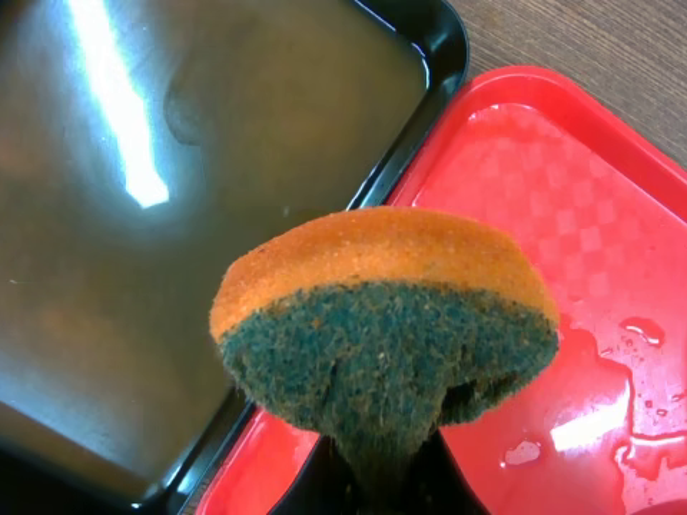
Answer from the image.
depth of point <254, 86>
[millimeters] 218 mm.
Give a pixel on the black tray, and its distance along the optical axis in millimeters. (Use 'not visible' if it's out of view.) <140, 215>, 217 mm
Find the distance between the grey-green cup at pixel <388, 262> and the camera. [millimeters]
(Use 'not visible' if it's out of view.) not visible
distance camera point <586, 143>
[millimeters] 234 mm.
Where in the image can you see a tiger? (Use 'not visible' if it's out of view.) not visible
